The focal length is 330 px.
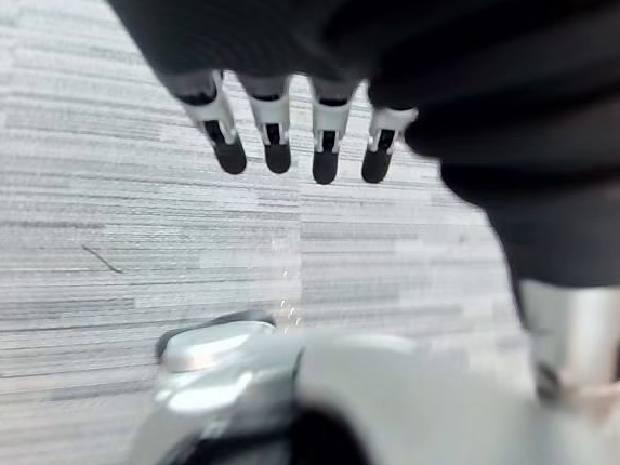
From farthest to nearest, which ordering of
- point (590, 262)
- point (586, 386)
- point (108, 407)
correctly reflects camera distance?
point (108, 407), point (586, 386), point (590, 262)

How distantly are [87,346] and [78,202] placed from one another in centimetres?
22.0

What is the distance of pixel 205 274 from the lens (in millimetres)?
557

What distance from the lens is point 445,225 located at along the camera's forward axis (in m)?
0.704

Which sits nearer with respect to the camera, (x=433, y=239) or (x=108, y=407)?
(x=108, y=407)

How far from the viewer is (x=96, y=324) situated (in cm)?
51.3

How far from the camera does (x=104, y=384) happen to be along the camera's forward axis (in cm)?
49.9

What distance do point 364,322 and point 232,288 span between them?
0.829ft

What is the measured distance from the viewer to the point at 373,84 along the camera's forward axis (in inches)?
2.42

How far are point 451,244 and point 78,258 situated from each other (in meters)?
0.689

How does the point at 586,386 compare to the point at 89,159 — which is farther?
the point at 89,159

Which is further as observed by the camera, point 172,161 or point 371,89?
point 172,161

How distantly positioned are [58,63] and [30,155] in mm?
158

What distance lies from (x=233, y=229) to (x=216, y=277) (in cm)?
8.6

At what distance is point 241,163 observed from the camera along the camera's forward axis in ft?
0.614

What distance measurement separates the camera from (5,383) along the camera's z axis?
468 millimetres

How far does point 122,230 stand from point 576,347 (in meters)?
0.584

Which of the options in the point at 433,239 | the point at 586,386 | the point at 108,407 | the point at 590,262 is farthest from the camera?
the point at 433,239

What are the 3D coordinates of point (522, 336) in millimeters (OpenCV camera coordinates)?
(473, 233, 708)

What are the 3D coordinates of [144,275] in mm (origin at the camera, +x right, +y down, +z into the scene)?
(-264, 68, 534)

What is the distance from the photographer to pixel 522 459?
6.11 inches

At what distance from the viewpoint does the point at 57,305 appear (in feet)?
1.659

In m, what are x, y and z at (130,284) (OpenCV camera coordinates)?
(-0.282, 0.083, 0.529)
